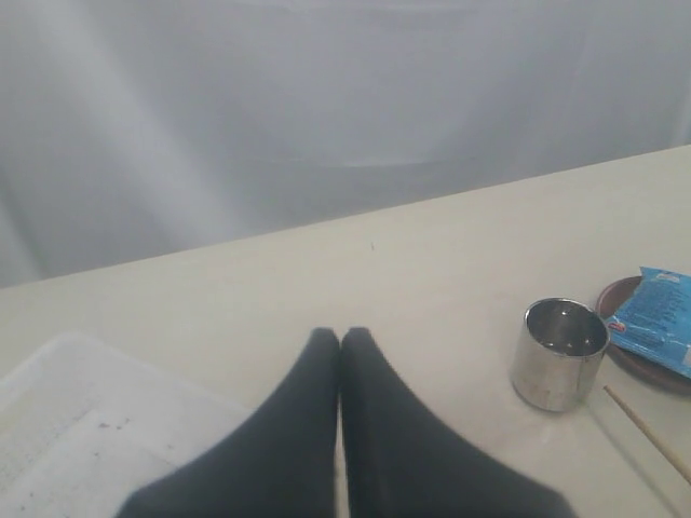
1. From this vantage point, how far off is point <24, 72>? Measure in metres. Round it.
0.73 metres
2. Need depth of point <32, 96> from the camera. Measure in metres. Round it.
0.75 metres
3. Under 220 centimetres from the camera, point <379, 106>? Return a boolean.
true
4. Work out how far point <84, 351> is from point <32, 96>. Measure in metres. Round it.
0.48 metres
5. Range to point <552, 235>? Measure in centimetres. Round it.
67 centimetres
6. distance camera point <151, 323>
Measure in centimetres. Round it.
58 centimetres
